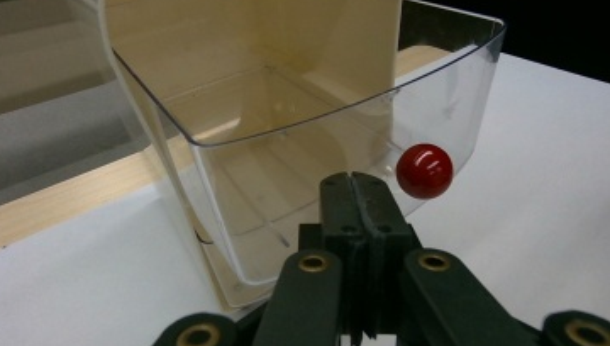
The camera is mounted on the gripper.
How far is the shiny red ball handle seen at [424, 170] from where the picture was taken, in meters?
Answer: around 0.107 m
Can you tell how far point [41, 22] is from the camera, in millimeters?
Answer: around 1235 mm
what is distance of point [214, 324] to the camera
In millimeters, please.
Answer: around 61 mm
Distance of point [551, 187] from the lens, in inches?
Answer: around 12.0 in
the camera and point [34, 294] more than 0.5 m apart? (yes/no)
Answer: no
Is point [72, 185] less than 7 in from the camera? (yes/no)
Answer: no
